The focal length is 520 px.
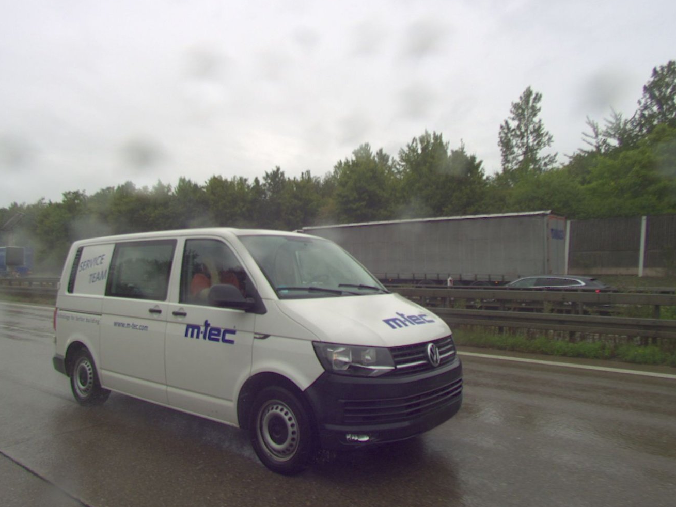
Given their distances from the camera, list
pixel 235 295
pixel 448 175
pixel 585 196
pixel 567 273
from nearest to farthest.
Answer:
pixel 235 295 < pixel 567 273 < pixel 585 196 < pixel 448 175

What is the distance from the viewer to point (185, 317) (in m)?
4.42

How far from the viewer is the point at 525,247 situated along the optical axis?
75.0ft

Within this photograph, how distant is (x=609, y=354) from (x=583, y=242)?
13493mm

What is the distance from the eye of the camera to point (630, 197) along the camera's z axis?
34.9m

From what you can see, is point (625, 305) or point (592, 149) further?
point (592, 149)

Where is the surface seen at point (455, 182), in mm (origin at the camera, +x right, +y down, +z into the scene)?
(8510, -5080, 39007)

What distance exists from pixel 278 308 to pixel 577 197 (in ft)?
109

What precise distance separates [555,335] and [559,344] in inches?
19.0

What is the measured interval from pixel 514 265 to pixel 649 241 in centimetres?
1301

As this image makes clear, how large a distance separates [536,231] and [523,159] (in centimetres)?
3157

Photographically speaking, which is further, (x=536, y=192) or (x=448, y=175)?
(x=448, y=175)

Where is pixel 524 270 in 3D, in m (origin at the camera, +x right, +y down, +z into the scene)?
(7.90, 0.71, 22.82)

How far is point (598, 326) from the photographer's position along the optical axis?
375 inches

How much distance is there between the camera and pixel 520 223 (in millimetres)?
22971

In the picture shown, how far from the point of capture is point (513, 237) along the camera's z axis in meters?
23.1

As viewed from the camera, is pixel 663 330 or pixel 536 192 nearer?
pixel 663 330

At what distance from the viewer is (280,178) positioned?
53009 millimetres

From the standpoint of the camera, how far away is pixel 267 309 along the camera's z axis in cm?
469

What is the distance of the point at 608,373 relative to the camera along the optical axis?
9.15 m

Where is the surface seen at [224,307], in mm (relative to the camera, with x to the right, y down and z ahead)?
(-1018, 465, 4501)

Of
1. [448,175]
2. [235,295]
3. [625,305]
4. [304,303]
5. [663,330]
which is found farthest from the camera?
[448,175]

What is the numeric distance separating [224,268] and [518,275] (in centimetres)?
2038
